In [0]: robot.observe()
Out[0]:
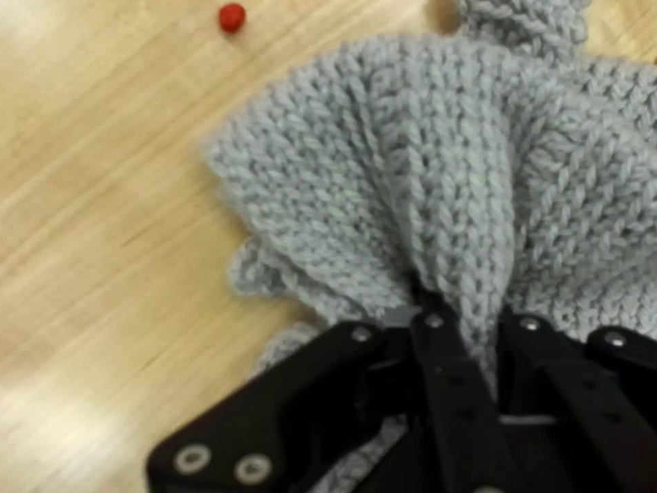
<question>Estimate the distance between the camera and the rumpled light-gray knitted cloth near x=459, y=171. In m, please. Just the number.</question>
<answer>0.127</answer>
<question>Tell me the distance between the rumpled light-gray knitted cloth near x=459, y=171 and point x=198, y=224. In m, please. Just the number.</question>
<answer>0.080</answer>
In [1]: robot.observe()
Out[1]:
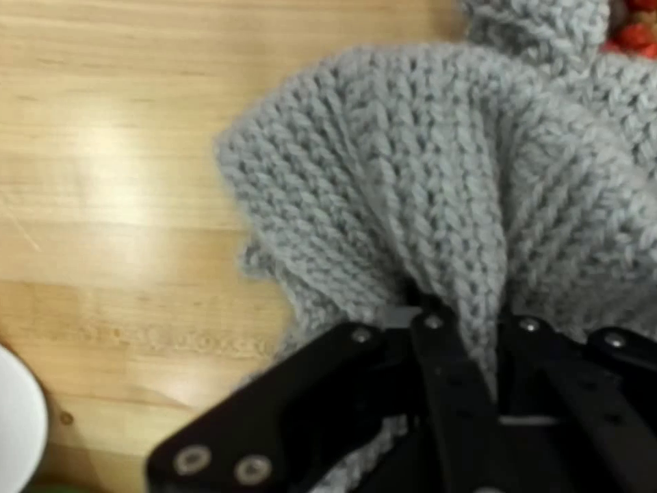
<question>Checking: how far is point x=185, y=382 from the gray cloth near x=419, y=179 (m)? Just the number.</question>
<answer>0.138</answer>
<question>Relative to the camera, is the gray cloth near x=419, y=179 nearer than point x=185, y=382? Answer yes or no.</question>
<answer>Yes</answer>
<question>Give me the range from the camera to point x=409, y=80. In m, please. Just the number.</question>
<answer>0.126</answer>
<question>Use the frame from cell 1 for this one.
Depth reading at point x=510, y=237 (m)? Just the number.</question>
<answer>0.134</answer>
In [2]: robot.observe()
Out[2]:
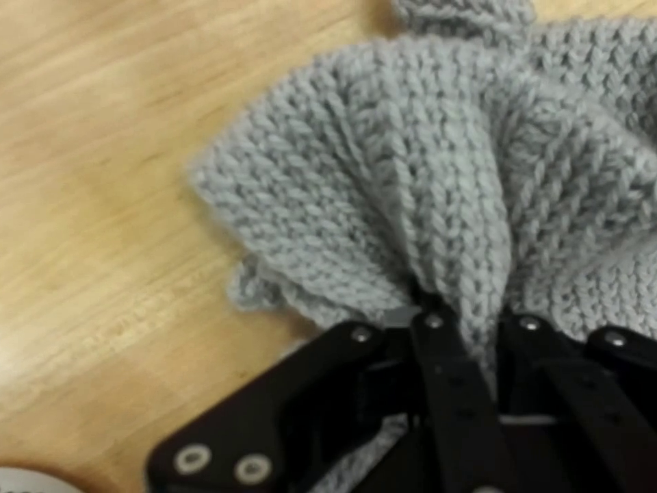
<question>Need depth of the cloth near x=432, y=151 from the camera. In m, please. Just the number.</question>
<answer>0.127</answer>
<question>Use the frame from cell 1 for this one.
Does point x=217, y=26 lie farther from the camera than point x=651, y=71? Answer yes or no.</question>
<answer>Yes</answer>
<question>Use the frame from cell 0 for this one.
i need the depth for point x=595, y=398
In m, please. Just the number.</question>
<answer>0.089</answer>
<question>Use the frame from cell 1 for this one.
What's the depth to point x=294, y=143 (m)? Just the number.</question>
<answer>0.138</answer>
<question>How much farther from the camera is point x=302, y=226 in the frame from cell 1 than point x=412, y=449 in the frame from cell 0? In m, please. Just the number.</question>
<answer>0.058</answer>
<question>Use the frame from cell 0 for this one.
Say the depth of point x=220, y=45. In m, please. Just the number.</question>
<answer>0.148</answer>
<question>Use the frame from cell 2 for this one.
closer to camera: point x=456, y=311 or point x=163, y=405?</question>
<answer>point x=456, y=311</answer>
